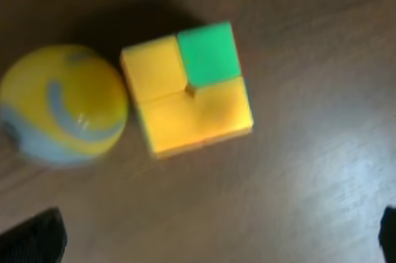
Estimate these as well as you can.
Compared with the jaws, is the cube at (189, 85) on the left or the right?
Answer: Left.
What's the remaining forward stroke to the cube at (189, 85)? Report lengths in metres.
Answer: Roughly 0.058 metres.
